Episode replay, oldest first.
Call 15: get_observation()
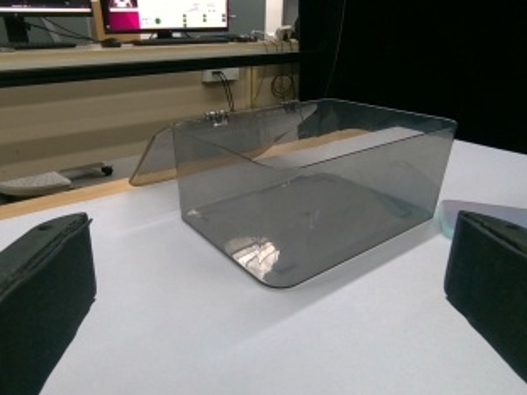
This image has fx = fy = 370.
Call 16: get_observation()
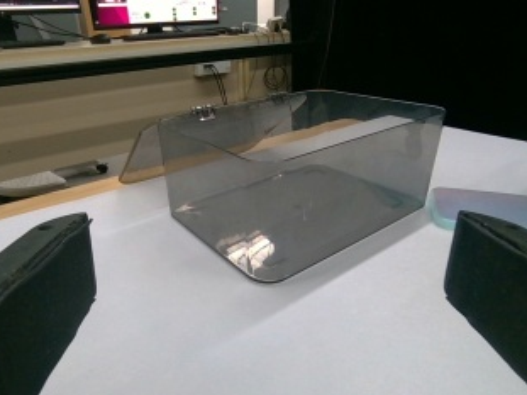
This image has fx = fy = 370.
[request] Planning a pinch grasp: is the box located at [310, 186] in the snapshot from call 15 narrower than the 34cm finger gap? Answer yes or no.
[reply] Yes
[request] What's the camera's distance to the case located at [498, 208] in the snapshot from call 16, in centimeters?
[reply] Approximately 35.9cm.
